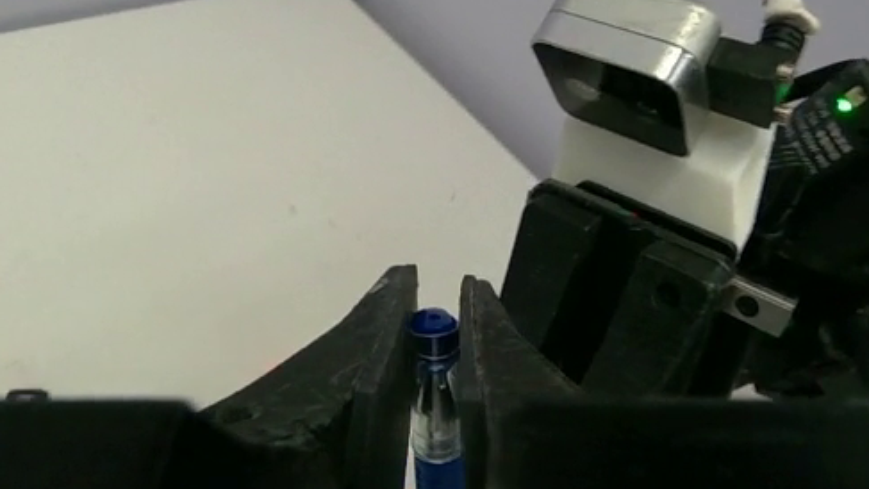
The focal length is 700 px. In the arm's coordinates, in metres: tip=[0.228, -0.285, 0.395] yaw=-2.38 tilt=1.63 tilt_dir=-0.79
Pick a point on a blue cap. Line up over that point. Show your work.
Blue cap: pixel (432, 325)
Going straight down, the gripper lands: below the image
Error right in the image ≈ -0.006 m
Error up in the image ≈ -0.021 m, ignoring height (the point only appears above the landing spot because of the viewpoint)
Image right, in the arm's axes = (cos(yaw), sin(yaw)) = (cos(-2.38), sin(-2.38)) = (-0.724, -0.690)
Image up, in the arm's axes = (-sin(yaw), cos(yaw)) = (0.690, -0.724)
Move = error right · image right + error up · image up = -0.006 · (-0.724, -0.690) + (-0.021) · (0.690, -0.724) = (-0.010, 0.019) m
Target = tip + move = (0.228, -0.285) + (-0.010, 0.019) = (0.218, -0.266) m
Distance to move = √((-0.010)² + 0.019²) = 0.021 m
Lined up to begin with (within 0.02 m)? 0.021 ≥ 0.02, so no
